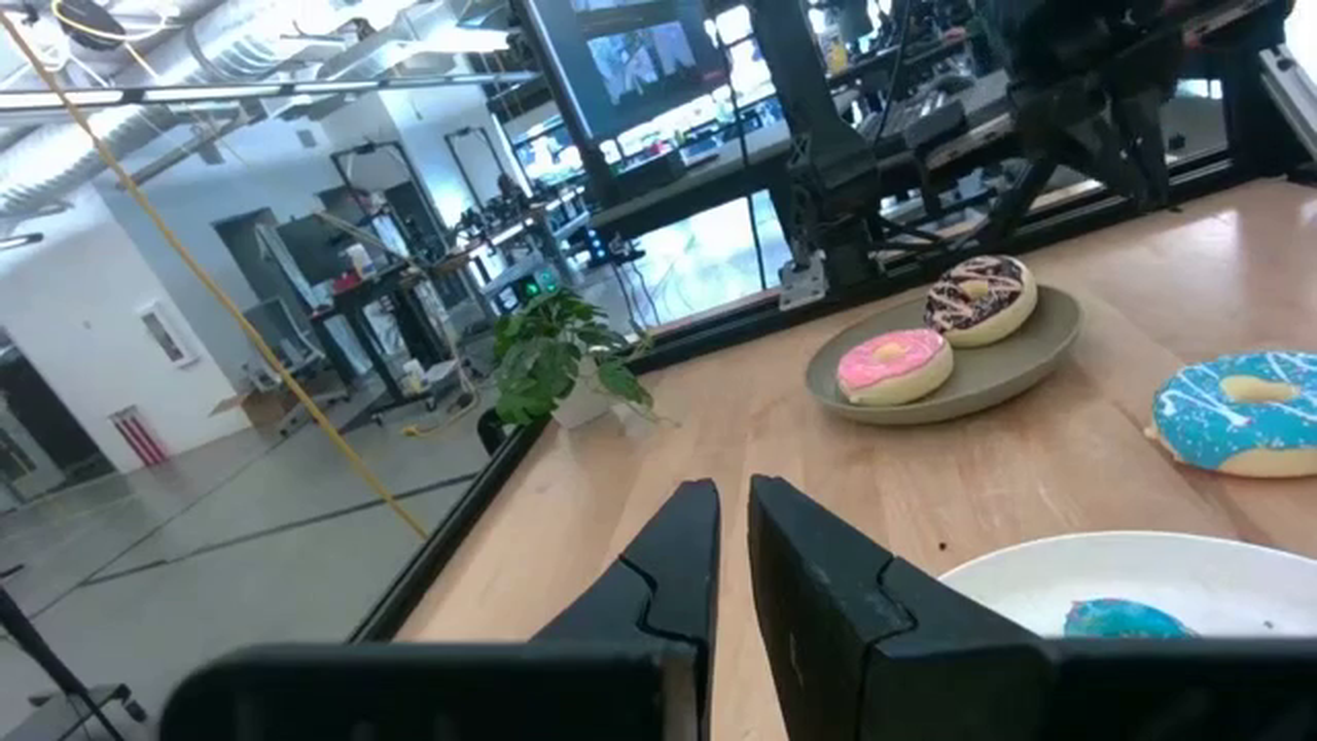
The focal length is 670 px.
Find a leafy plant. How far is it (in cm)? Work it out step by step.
Pixel: (556, 332)
Opposite edges: (499, 359), (645, 349)
Size in the image = √((645 - 499)² + (359 - 349)²) = 146 px
Actual size ≈ 15.6 cm
Depth = focal length · actual size / size in the image = 670 · 15.6 / 146 = 71.6 cm
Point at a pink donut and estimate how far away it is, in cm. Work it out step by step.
Pixel: (898, 357)
Opposite edges: (837, 377), (949, 358)
Size in the image = √((949 - 837)² + (377 - 358)²) = 114 px
Actual size ≈ 7.6 cm
Depth = focal length · actual size / size in the image = 670 · 7.6 / 114 = 44.7 cm
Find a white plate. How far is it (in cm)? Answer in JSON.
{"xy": [1231, 587], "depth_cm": 24.6}
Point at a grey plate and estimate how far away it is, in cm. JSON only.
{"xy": [976, 392], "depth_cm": 41.4}
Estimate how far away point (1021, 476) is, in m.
0.36
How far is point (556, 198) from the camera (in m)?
4.28
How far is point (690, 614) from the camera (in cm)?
6.3
